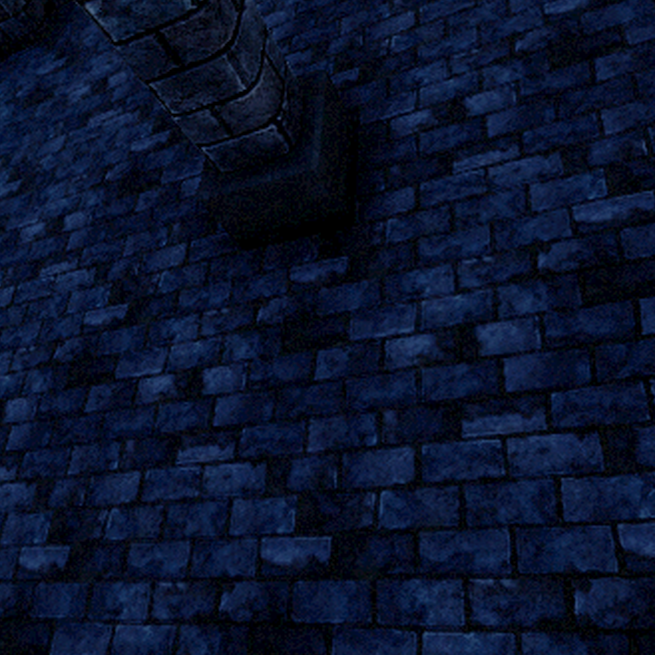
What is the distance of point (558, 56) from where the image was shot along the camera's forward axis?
355cm

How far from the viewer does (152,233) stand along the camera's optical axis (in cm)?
430

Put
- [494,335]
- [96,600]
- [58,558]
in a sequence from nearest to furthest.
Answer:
[494,335], [96,600], [58,558]

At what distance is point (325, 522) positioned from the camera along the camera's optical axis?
2.77m

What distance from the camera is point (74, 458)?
3.60 m

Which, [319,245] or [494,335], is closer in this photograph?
[494,335]

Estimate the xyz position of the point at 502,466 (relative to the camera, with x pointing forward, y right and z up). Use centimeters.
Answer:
(257, 72, -58)

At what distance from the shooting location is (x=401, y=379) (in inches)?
117

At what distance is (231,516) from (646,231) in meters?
2.29

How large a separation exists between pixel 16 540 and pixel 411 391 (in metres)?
2.34

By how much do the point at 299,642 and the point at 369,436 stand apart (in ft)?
3.00

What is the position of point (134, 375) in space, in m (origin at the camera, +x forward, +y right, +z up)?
(3.72, -1.12, -0.29)

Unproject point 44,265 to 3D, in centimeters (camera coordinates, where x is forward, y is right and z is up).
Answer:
(465, -202, 43)

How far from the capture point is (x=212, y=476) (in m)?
3.15

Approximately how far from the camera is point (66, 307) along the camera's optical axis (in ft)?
14.1

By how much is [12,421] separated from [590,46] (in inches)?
157

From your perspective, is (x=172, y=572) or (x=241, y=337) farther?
(x=241, y=337)

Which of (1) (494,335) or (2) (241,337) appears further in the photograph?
(2) (241,337)

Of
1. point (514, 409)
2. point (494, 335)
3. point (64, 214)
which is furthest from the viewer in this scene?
point (64, 214)

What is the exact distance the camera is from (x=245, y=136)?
3.18 meters

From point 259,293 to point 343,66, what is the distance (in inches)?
68.6

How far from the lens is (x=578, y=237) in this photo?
2.94m

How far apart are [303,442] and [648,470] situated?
1483mm
